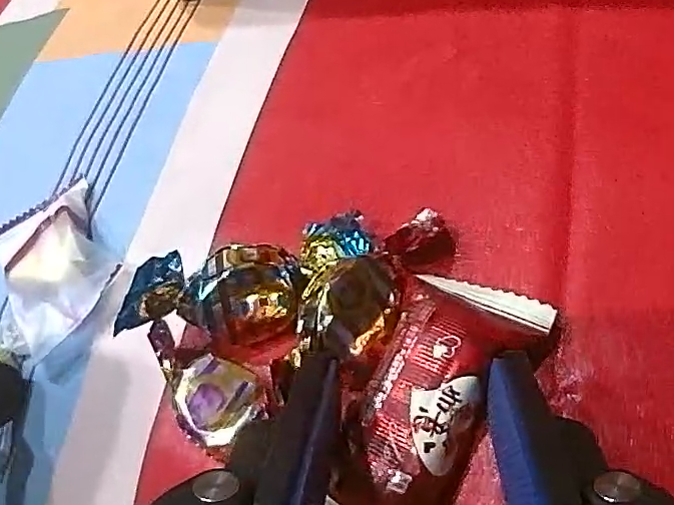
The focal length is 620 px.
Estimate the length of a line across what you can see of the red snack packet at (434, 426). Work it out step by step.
Real size ~ 2.5 cm
Endpoints: (364, 391), (473, 446)
Apparent size = sqrt((473 - 364)**2 + (446 - 391)**2) = 122 px
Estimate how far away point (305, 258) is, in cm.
14.7
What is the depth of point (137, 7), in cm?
24.7
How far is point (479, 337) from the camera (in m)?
0.123
